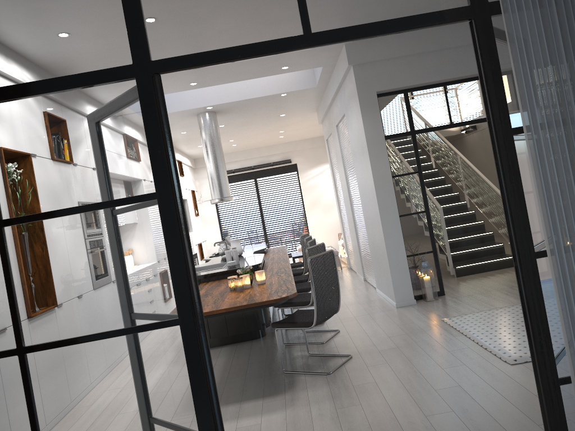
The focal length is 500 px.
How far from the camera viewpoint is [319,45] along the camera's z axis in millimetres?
2019

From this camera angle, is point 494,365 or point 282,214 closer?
point 494,365

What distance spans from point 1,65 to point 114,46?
1.49 feet

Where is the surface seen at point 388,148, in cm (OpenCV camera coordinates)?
(130, -69, 642)

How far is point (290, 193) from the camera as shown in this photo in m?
14.8

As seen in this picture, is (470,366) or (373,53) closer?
(470,366)

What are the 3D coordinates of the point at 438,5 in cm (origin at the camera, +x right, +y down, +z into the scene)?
(62, -81, 204)

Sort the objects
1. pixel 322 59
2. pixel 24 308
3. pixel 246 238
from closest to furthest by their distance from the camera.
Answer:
pixel 24 308 → pixel 322 59 → pixel 246 238

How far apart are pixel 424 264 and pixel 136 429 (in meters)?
4.84

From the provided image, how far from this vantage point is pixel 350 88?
6605 millimetres

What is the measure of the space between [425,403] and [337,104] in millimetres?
5408

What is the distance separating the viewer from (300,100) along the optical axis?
29.8ft

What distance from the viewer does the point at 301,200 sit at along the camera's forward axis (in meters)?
14.8

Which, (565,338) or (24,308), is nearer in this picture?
(565,338)

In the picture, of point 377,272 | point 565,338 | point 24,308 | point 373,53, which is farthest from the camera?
point 377,272

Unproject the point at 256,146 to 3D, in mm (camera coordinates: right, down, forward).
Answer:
(-871, -1603, 14172)

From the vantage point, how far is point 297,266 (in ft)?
28.2

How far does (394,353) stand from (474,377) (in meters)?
0.94

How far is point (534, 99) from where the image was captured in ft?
5.87

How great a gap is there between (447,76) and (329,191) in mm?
8472

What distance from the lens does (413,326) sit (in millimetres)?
5235

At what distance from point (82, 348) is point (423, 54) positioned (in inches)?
217

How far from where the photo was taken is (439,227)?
764cm
